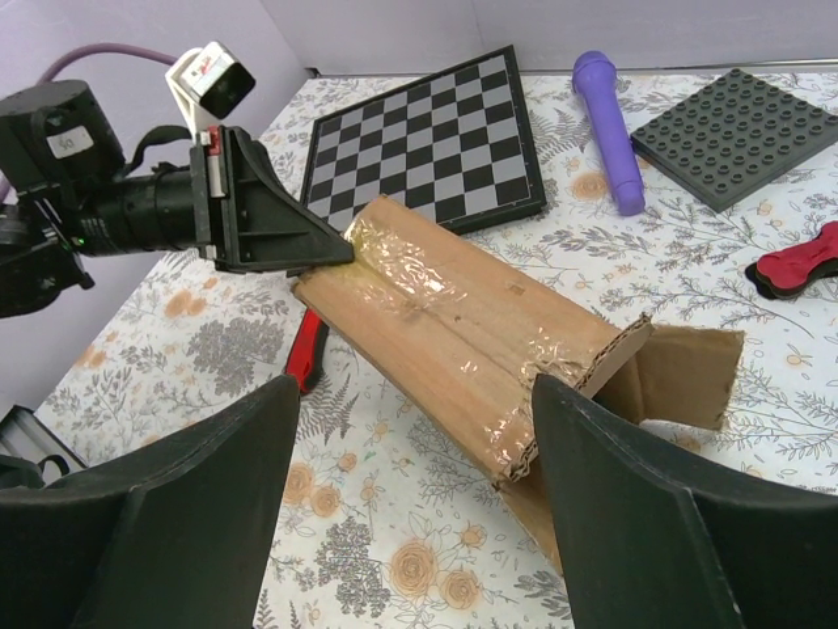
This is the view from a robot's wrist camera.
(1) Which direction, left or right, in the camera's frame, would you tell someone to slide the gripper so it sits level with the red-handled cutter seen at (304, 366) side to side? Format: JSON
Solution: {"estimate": "left"}
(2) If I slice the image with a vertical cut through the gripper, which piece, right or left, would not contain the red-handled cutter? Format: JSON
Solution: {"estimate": "right"}
